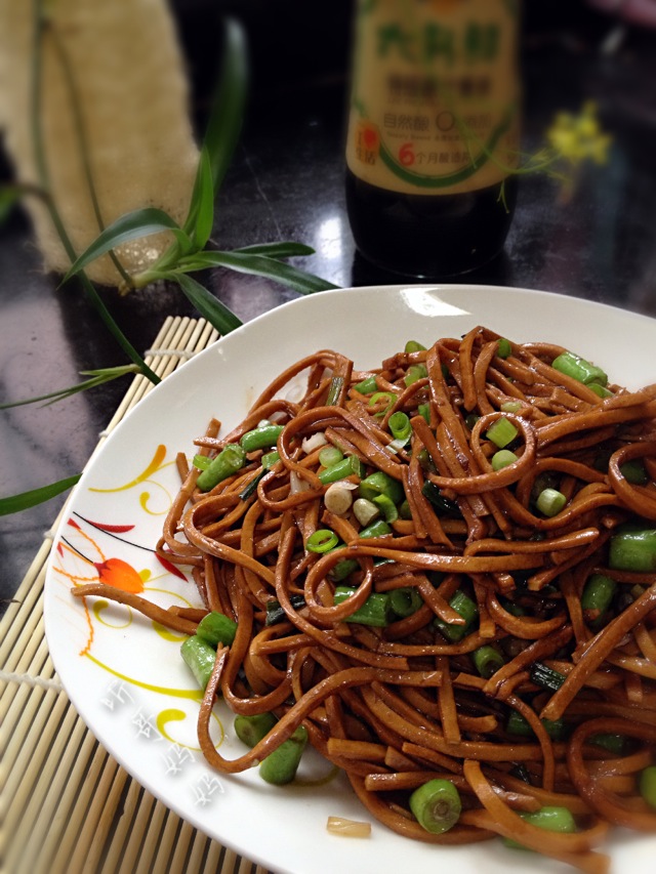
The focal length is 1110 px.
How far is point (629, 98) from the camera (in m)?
0.425
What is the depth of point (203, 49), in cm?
42.1
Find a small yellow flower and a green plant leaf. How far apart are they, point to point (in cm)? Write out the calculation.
Small yellow flower: at (579, 136), depth ~ 46.1 cm
Green plant leaf: at (228, 102), depth ~ 44.3 cm
Gap in the image plane ~ 14.5 cm
Depth gap = 46.1 - 44.3 = 1.8 cm
Straight-line distance = sqrt(gap in the image plane**2 + depth gap**2) = sqrt(14.5**2 + 1.8**2) = 14.6 cm
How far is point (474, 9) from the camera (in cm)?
41.0
